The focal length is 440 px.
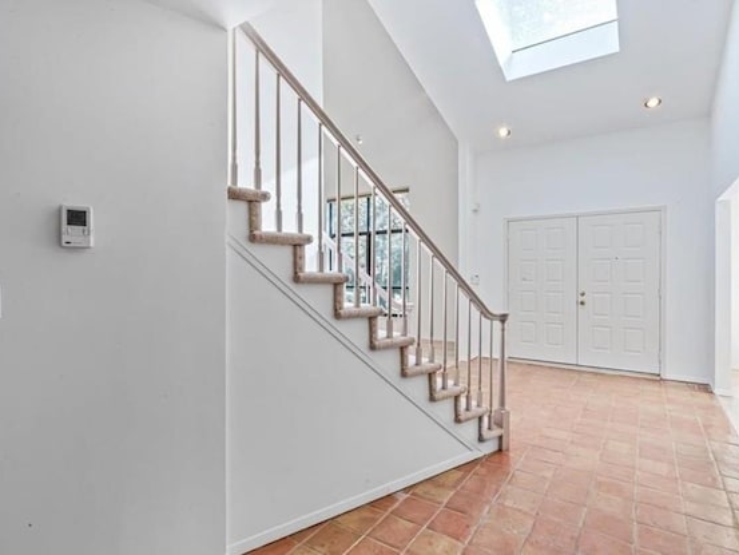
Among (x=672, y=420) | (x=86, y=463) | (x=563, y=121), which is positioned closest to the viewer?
(x=86, y=463)

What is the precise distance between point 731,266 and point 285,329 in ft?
15.9

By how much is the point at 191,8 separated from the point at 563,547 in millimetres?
2831

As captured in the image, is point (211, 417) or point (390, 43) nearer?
point (211, 417)

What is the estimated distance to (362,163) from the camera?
2418mm

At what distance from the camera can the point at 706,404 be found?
4190 mm

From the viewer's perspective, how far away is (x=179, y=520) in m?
1.81

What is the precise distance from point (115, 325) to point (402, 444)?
1671 millimetres

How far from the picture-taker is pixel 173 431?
1794mm

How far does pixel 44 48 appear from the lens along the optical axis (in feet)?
4.94

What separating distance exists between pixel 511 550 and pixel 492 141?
5189mm

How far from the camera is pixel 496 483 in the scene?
265 centimetres

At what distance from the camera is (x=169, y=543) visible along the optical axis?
178 centimetres

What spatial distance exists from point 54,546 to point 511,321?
551 cm

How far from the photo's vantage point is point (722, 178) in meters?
4.13

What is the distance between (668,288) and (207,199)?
5255 mm

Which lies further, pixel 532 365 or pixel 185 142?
pixel 532 365

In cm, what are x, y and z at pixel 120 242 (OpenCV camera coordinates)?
(-94, -13, 167)

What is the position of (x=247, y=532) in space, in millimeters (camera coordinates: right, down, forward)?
(-552, 1159, 2006)

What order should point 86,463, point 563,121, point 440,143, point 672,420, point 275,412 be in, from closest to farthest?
point 86,463 → point 275,412 → point 672,420 → point 563,121 → point 440,143

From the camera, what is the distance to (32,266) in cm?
151

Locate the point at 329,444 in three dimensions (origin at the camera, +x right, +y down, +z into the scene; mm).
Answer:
(-205, 856, 2262)

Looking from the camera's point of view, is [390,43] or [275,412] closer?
[275,412]
